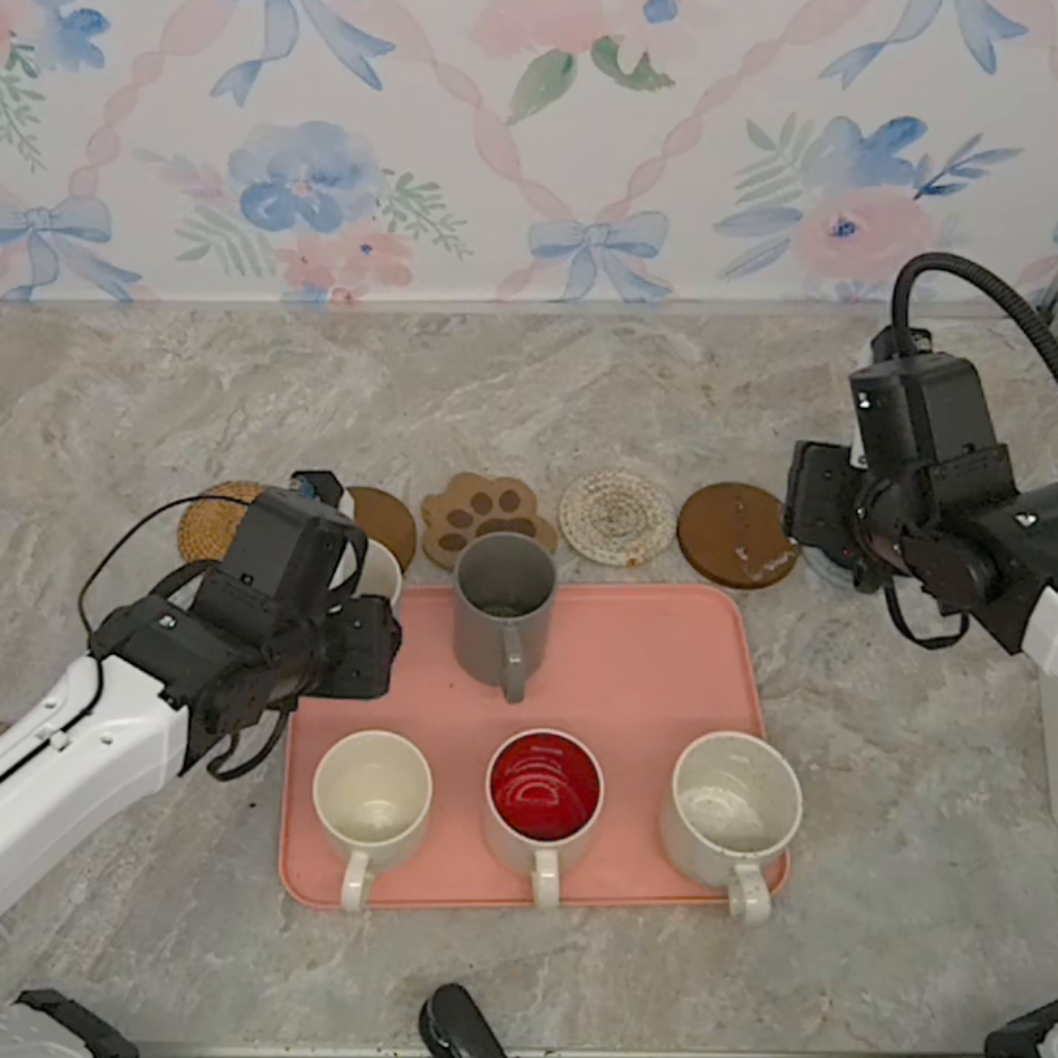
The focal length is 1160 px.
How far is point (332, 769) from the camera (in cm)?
80.9
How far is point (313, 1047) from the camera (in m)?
0.803
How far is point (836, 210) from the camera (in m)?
1.181
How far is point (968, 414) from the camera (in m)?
0.619
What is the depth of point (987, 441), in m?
0.622
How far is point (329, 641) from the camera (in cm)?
72.9
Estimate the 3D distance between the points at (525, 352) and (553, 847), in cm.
53.9
